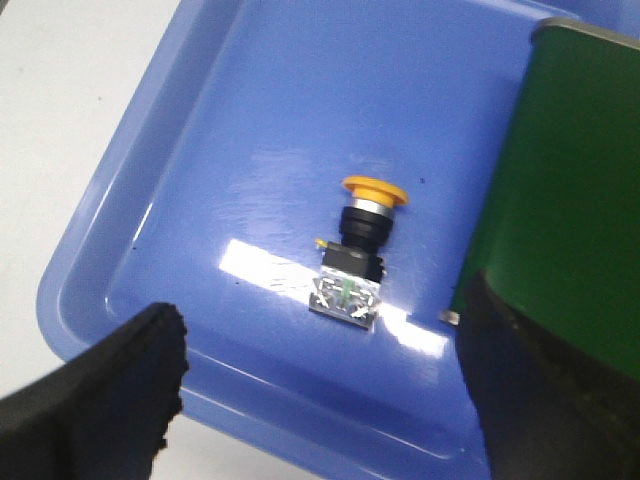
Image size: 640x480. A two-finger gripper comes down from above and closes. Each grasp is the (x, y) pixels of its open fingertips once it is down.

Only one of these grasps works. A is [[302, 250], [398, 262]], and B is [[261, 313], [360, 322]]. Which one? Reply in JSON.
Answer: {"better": "A", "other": "finger_hits_object"}

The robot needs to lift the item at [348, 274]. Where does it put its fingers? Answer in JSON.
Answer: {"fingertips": [[301, 238], [403, 269]]}

